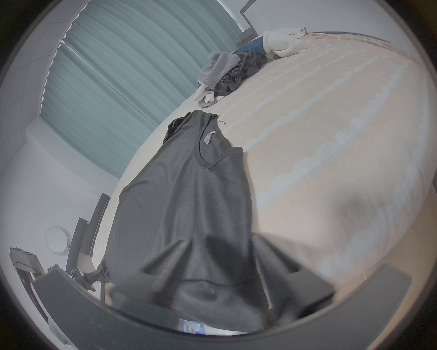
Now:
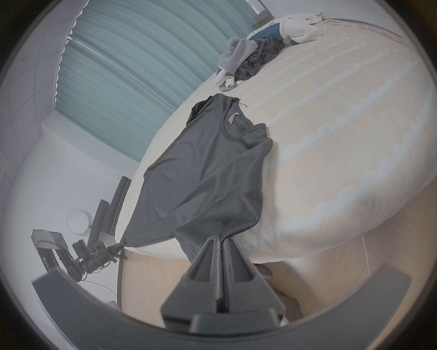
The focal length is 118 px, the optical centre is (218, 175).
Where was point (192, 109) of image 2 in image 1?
[169, 126]
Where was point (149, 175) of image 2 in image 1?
[124, 197]
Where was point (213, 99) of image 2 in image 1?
[191, 116]
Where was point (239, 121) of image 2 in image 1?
[216, 141]
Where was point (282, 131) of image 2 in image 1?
[267, 154]
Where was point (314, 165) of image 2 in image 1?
[313, 203]
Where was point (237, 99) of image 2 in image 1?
[216, 116]
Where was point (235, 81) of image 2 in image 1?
[215, 97]
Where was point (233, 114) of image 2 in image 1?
[209, 133]
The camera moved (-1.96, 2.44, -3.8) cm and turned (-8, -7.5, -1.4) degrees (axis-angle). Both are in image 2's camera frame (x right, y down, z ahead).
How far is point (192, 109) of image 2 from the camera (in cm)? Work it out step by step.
Match in image 1: (169, 126)
Lens distortion: too large to triangulate
Estimated depth ~ 39.8 cm
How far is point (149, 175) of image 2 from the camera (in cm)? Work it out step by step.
Match in image 1: (124, 197)
Lens distortion: too large to triangulate
Estimated depth ~ 54.4 cm
